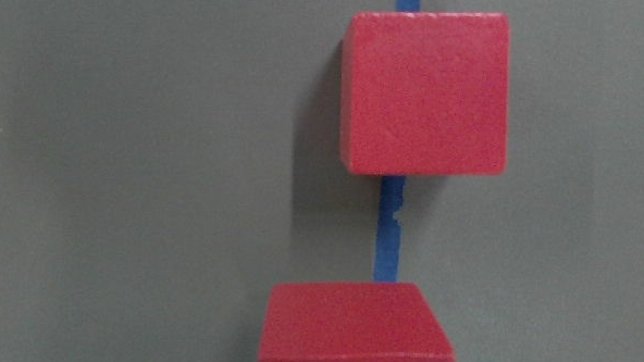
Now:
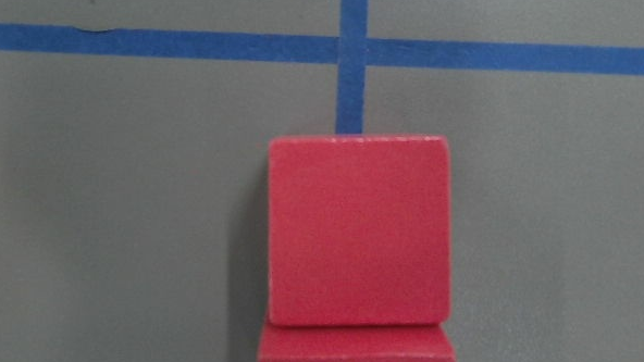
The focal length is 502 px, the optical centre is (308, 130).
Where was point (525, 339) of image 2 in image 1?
[557, 224]
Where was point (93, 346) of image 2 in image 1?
[169, 222]
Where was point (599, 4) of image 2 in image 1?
out of view
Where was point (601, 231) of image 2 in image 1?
[628, 128]
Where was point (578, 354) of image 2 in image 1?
[604, 239]
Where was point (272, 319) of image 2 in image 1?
[351, 168]
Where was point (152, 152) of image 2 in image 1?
[228, 48]
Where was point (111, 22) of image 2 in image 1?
out of view
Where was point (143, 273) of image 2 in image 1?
[216, 157]
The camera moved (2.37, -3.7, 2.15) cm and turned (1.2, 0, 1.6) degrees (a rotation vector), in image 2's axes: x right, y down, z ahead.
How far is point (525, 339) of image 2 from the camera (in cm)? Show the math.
Match in image 1: (557, 224)
Lens distortion: small
With the camera's turn undone = (557, 224) rotated by (-1.2, 0, -1.6) degrees = (561, 228)
Disparity in y = 228 - 339 = -111 px
Pixels from centre = 228 - 130 = 98 px
Depth = (focal length * move down - pixels from centre * move ahead) / disparity = (502 * (-3.7) - 98 * 2.15) / (-111) = (-1857.4 - 210.7) / (-111) = -2068.1 / (-111) = 18.6 cm
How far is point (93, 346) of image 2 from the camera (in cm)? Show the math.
Match in image 1: (169, 222)
Lens distortion: small
With the camera's turn undone = (169, 222) rotated by (-1.2, 0, -1.6) degrees = (171, 237)
Disparity in y = 237 - 346 = -109 px
Pixels from centre = 237 - 130 = 107 px
Depth = (focal length * move down - pixels from centre * move ahead) / disparity = (502 * (-3.7) - 107 * 2.15) / (-109) = (-1857.4 - 230.05) / (-109) = -2087.45 / (-109) = 19.2 cm
